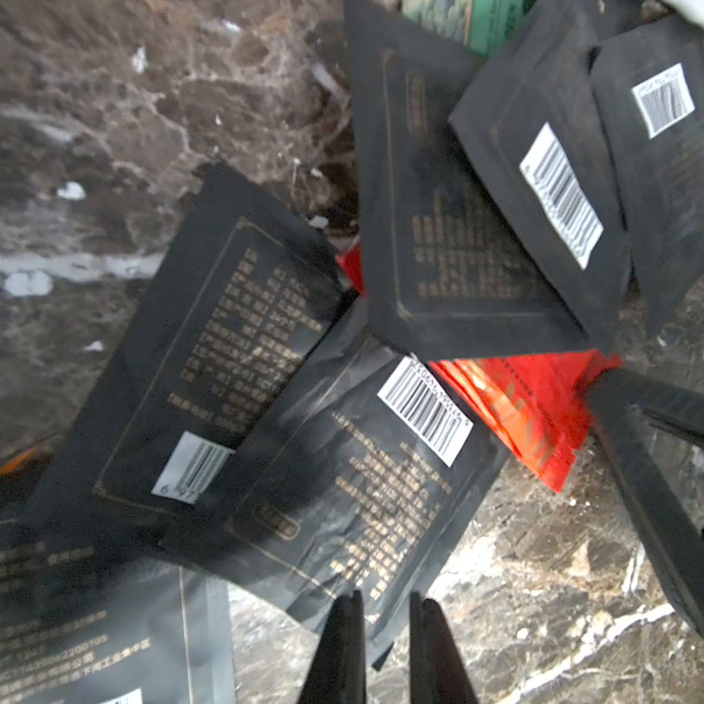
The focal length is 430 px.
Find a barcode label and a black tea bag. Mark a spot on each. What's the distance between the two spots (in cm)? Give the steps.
Barcode label: pixel (415, 396), depth ~ 13.1 cm
Black tea bag: pixel (462, 295), depth ~ 11.1 cm
Offset in the image plane ~ 2.8 cm
Depth offset = 13.1 - 11.1 = 2.0 cm
Total distance = sqrt(offset in the image plane**2 + depth offset**2) = sqrt(2.8**2 + 2.0**2) = 3.4 cm
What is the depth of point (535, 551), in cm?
16.8
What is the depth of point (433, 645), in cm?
7.8
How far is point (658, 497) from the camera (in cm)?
11.7
